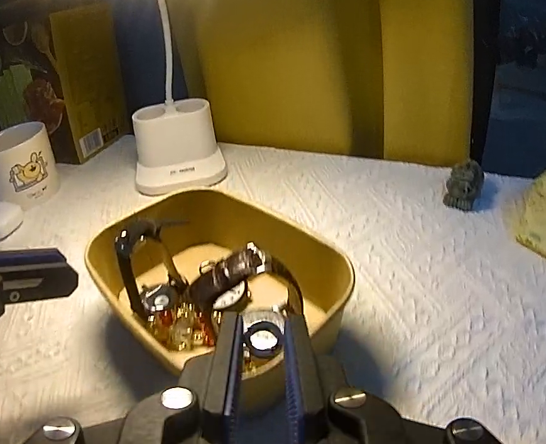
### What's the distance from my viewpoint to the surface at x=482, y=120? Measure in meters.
0.451 meters.

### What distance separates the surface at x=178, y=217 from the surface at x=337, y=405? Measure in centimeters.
24.2 centimeters.

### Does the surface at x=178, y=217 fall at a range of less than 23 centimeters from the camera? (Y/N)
N.

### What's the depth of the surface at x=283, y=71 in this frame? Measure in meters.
0.423 meters.

